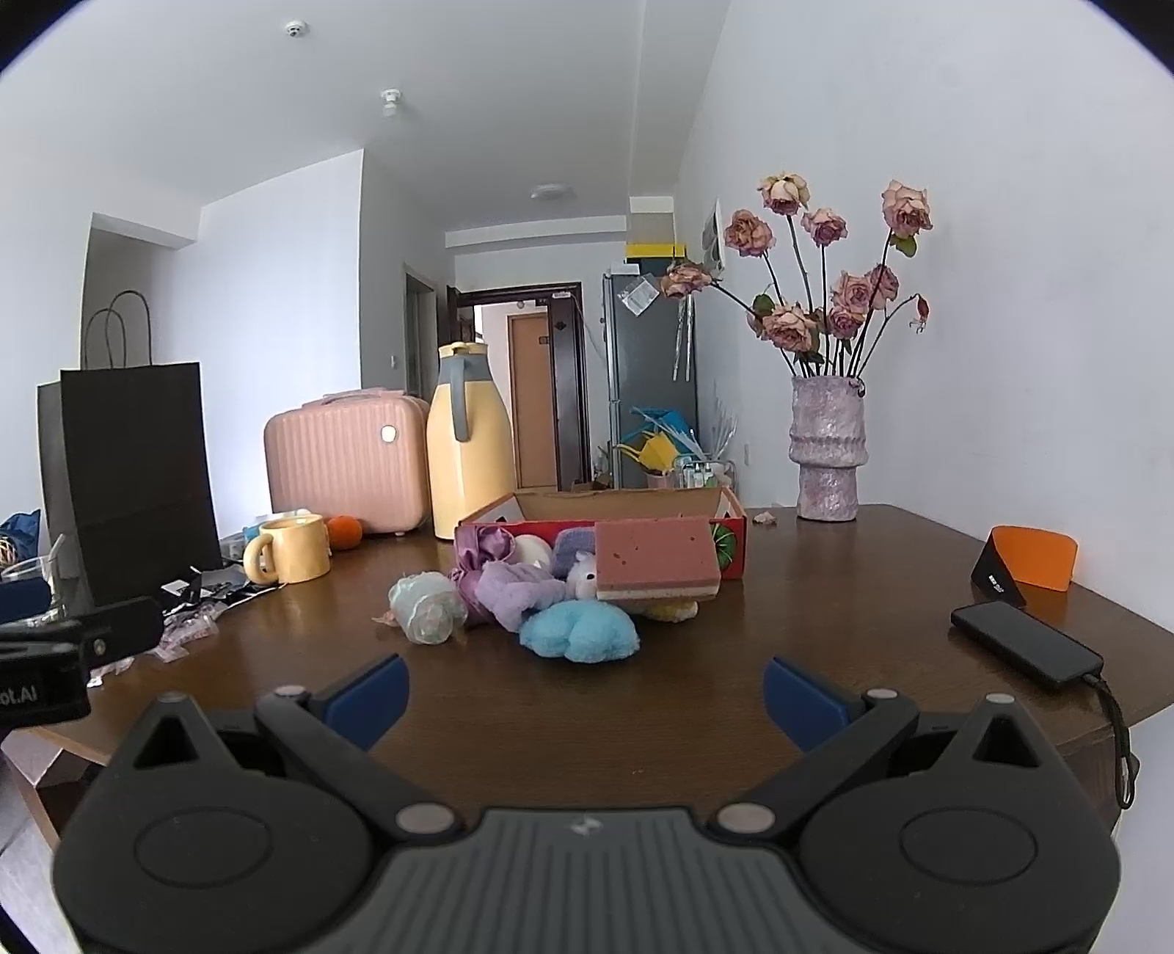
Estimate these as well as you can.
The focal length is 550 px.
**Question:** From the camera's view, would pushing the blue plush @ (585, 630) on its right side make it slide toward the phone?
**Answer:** no

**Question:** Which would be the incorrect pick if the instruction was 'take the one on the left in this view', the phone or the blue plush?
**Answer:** the phone

